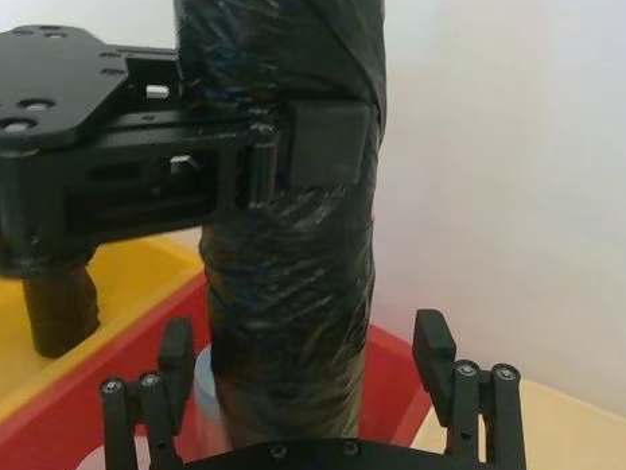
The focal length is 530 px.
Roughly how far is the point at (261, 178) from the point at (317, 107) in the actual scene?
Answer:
roughly 2.2 cm
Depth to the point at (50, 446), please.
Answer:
roughly 28.5 cm
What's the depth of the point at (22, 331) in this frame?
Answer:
roughly 40.5 cm
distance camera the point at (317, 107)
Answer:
roughly 12.5 cm
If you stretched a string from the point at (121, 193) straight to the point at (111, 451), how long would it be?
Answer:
roughly 5.4 cm
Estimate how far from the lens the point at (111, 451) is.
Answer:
roughly 10.9 cm
